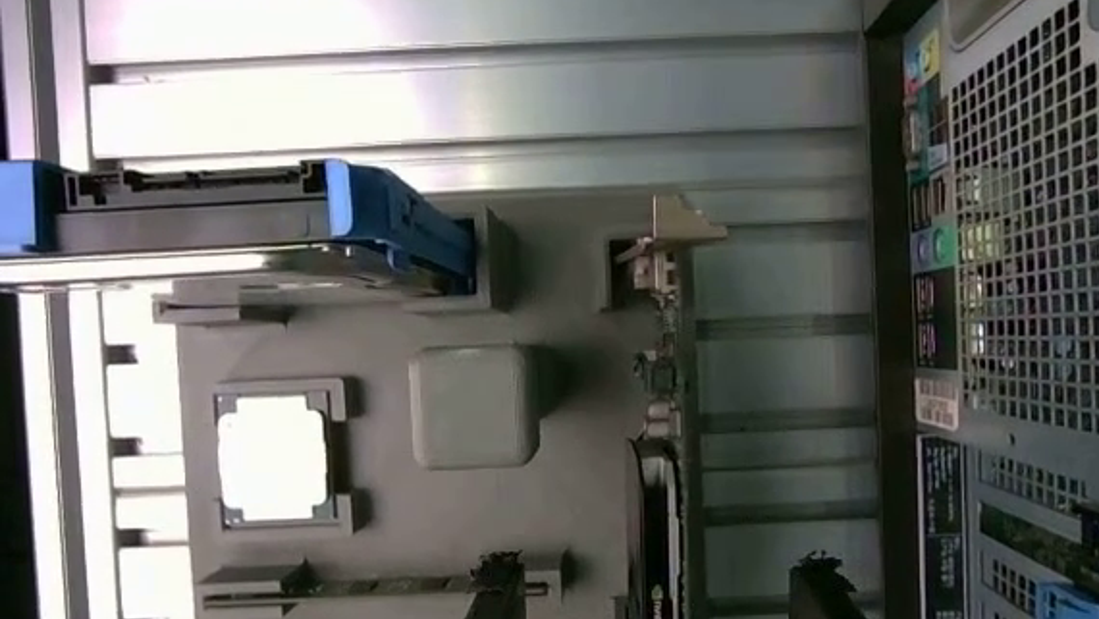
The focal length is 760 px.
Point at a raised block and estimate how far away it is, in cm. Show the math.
Location: (471, 405)
Opposite edges: (411, 411), (530, 404)
Apparent size = sqrt((530 - 411)^2 + (411 - 404)^2) = 119 px
Real size ≈ 2.8 cm
Depth = focal length * real size / apparent size = 760 * 2.8 / 119 = 17.9 cm
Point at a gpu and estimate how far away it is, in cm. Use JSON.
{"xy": [660, 525], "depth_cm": 24.1}
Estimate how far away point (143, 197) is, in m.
0.167
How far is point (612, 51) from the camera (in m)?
0.317
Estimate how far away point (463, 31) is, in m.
0.318
